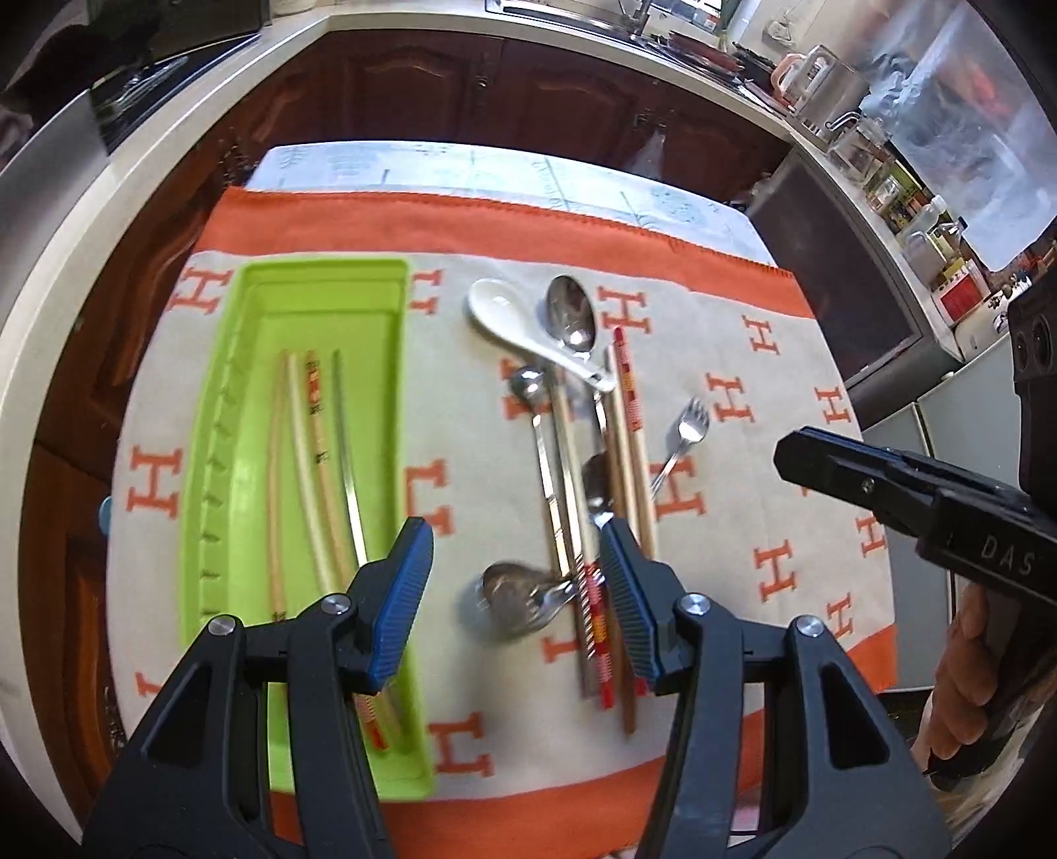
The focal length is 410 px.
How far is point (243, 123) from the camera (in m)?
0.33
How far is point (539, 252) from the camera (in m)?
0.32
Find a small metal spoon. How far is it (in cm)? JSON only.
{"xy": [522, 598], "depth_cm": 19.4}
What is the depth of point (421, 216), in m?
0.31
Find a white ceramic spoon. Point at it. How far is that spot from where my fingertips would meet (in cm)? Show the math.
Where the fingertips would meet: at (516, 526), depth ≈ 13.1 cm
White ceramic spoon: at (497, 305), depth ≈ 27.8 cm
Forward = object depth - fingertip depth = 27.8 - 13.1 = 14.7 cm
Right of the fingertips ≈ -1.4 cm
Down from the fingertips ≈ -11.3 cm
Distance = sqrt(forward^2 + right^2 + down^2) = sqrt(14.7^2 + (-1.4)^2 + (-11.3)^2) = 18.6 cm
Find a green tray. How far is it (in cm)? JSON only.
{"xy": [298, 305], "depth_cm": 23.8}
